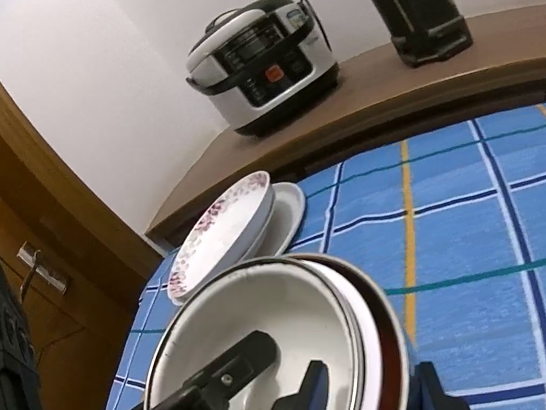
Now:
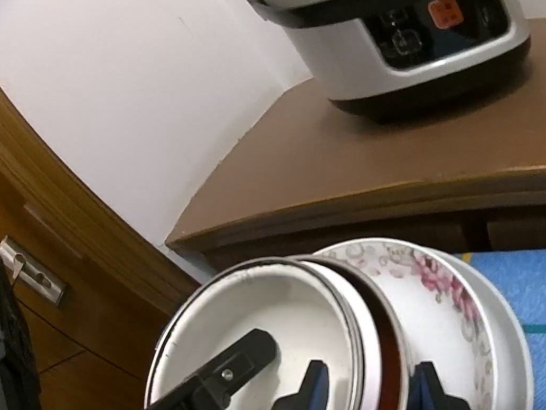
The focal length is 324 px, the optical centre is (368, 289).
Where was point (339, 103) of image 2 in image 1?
[237, 131]
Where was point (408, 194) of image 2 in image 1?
[264, 162]
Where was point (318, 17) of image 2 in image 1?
[219, 89]
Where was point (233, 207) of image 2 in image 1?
[187, 198]
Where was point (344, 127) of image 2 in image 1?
[244, 145]
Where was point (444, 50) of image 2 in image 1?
[278, 91]
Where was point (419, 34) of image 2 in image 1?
[263, 87]
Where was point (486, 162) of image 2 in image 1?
[293, 137]
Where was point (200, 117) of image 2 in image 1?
[162, 155]
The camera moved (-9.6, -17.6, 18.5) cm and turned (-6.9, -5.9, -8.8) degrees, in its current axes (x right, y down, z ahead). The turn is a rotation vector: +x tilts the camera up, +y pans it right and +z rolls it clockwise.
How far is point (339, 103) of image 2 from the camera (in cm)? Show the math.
In image 1: (237, 131)
Lens distortion: too large to triangulate
Depth ≈ 24.9 cm
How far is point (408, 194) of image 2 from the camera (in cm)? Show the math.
In image 1: (264, 162)
Lens distortion: too large to triangulate
Depth ≈ 20.2 cm
